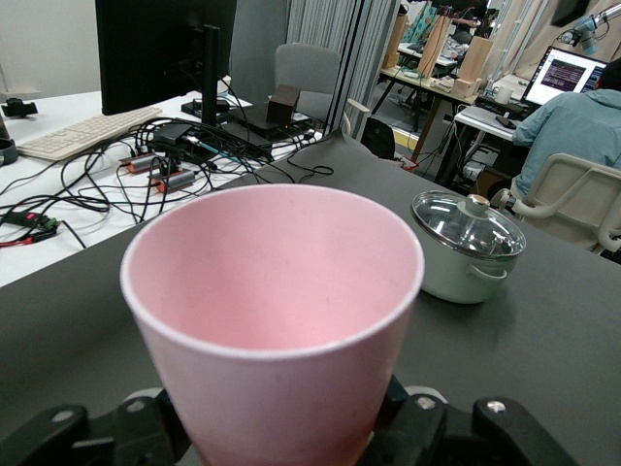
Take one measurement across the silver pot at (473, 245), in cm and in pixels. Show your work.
True size ≈ 21.1 cm
Opposite edges: (464, 198), (478, 301)
Apparent size = √((478 − 464)² + (301 − 198)²) = 104 px
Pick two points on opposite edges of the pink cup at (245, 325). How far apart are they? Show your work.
True size ≈ 5.9 cm
Opposite edges: (139, 325), (406, 325)
Apparent size = 406 − 139 = 267 px
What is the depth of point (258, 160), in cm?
108.6
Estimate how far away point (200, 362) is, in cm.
7.6
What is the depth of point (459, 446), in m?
0.101
